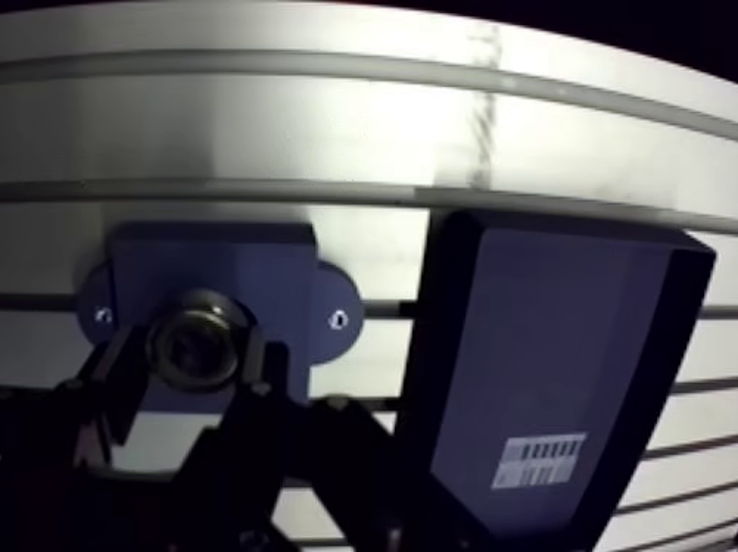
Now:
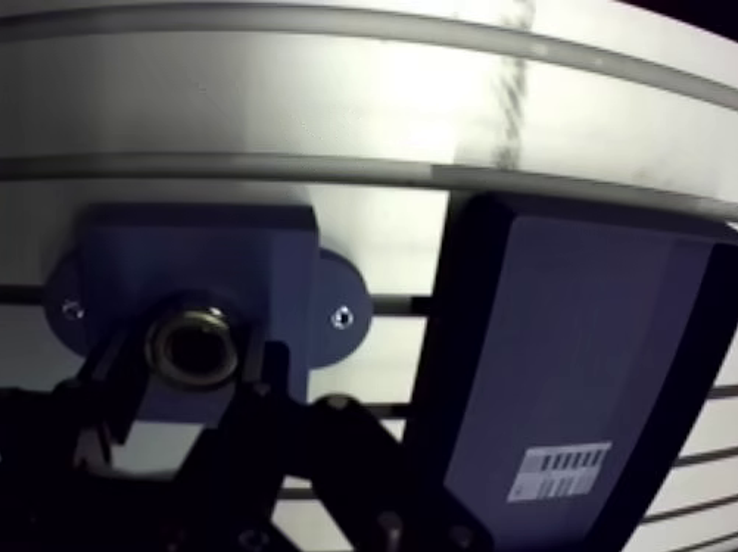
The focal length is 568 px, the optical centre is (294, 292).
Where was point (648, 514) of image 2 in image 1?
[622, 505]
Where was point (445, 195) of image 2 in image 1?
[427, 212]
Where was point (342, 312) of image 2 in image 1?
[338, 315]
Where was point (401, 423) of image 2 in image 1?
[392, 416]
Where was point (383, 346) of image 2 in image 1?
[375, 346]
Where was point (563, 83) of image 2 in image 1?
[529, 112]
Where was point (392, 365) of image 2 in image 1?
[383, 363]
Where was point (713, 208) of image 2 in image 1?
[673, 218]
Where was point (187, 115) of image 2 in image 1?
[203, 146]
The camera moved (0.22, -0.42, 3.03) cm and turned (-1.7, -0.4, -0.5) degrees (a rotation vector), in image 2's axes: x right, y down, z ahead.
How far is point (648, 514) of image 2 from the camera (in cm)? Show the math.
Match in image 1: (622, 505)
Lens distortion: too large to triangulate
Estimated depth ≈ 28.2 cm
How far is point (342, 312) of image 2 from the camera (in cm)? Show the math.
Match in image 1: (338, 315)
Lens distortion: small
With the camera's turn undone = (338, 315) rotated by (1.7, 0.4, 0.5) degrees = (342, 299)
Parallax in y = 299 − 312 = -13 px
Pixels from centre = 299 − 292 = 7 px
Depth = (focal length × move down − pixels from centre × move ahead) ÷ parallax = (568 × (-0.42) − 7 × 3.03) ÷ (-13) = (-238.56 − 21.21) ÷ (-13) = -259.77 ÷ (-13) = 20.0 cm
